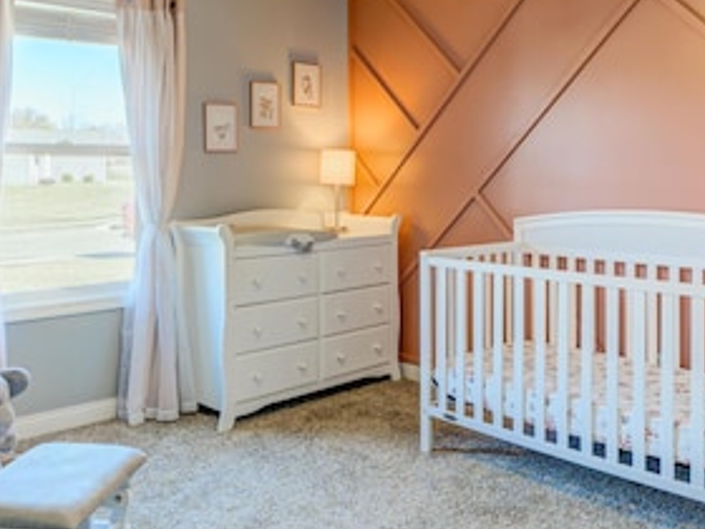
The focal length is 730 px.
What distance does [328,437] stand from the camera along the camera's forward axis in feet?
11.6

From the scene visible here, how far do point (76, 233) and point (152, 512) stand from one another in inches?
60.1

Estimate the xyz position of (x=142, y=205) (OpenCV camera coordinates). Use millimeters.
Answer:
(-1086, -314, 3676)

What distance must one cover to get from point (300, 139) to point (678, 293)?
251 cm

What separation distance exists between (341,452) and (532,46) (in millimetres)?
2225

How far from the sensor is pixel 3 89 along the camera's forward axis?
3099 mm

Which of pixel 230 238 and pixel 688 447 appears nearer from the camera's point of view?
pixel 688 447

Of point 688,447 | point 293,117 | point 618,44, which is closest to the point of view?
point 688,447

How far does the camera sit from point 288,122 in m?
4.37

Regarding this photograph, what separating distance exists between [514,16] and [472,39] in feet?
0.96

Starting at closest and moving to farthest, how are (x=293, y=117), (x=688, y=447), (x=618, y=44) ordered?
(x=688, y=447) < (x=618, y=44) < (x=293, y=117)

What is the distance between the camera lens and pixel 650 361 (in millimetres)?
3341

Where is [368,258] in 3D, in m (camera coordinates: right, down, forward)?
(0.08, -0.05, 4.22)

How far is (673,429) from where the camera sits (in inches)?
104

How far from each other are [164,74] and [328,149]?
127 centimetres

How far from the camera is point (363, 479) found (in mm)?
3070

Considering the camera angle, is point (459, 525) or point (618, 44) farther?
point (618, 44)

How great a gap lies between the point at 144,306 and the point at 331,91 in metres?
1.85

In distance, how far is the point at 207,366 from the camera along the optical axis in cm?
375

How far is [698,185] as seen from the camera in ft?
10.6

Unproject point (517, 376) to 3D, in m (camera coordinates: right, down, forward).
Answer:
(0.65, 0.43, 3.05)

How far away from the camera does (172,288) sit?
12.2 ft

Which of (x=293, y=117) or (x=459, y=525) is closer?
(x=459, y=525)
